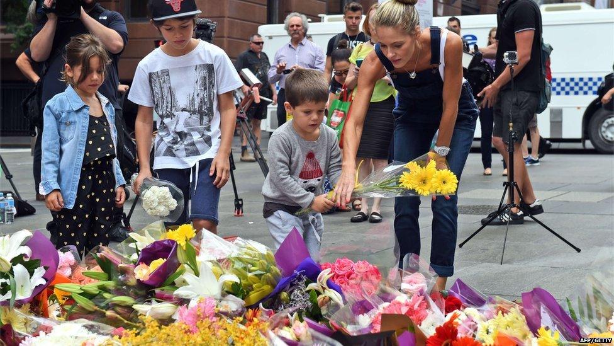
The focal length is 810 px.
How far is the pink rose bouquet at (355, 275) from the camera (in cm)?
294.5
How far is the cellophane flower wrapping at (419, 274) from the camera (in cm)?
290.6
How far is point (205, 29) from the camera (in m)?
8.266
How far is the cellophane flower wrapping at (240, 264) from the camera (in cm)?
285.9
